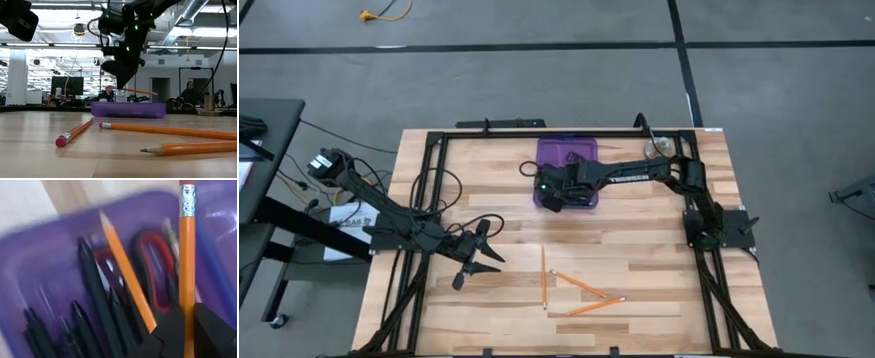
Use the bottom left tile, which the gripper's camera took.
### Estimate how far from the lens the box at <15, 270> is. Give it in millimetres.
about 174 millimetres

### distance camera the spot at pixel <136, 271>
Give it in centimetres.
about 18.2 centimetres

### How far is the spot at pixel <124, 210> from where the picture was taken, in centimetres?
about 18.4 centimetres

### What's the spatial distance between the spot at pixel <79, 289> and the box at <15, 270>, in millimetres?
about 43 millimetres

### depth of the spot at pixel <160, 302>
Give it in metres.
about 0.181 metres

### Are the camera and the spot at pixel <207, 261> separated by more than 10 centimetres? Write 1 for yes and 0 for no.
1

